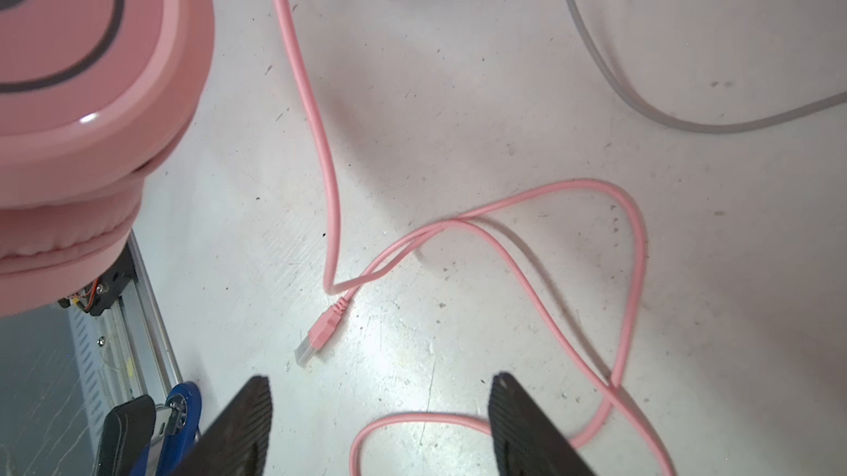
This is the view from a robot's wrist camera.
Horizontally speaking, does the pink headphones need to move left or right to be in the middle of the image? Answer: right
Would a 60 millimetres advance of the gripper push its fingertips past the spot where they're even with the pink headphones? True or false? Answer: true
